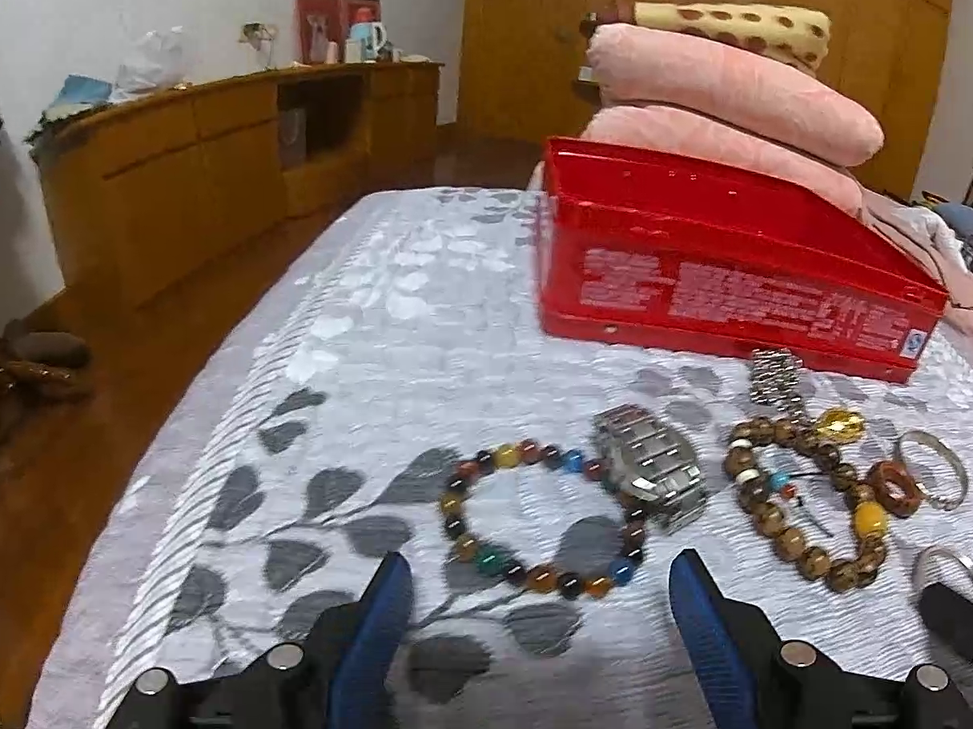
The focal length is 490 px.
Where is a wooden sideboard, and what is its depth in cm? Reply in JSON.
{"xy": [222, 150], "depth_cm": 113.5}
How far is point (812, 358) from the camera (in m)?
0.240
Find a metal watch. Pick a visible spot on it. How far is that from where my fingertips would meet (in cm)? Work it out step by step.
Where the fingertips would meet: pixel (540, 558), depth ≈ 13.1 cm
Metal watch: pixel (649, 463), depth ≈ 15.1 cm
Ahead = object depth − fingertip depth = 15.1 − 13.1 = 2.0 cm
Right of the fingertips ≈ 3.4 cm
Down from the fingertips ≈ -2.4 cm
Total distance = √(ahead² + right² + down²) = √(2.0² + 3.4² + (-2.4)²) = 4.6 cm
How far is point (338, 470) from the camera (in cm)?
15.6
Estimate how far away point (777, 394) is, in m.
0.216
